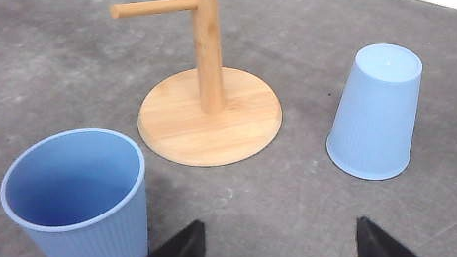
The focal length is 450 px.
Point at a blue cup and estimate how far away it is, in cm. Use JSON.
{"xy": [369, 140], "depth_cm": 39.8}
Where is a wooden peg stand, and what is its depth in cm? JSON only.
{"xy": [211, 114], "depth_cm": 46.1}
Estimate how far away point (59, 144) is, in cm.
30.7
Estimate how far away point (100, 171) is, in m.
0.330
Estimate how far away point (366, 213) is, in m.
0.398
